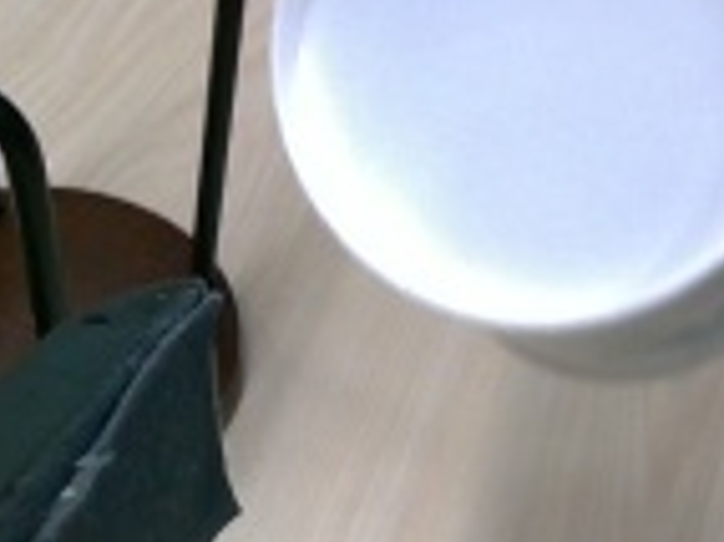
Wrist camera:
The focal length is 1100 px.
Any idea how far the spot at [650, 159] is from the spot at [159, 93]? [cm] approx. 31.1 cm
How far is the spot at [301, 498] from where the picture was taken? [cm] approx. 28.9 cm
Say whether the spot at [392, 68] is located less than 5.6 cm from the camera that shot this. nope
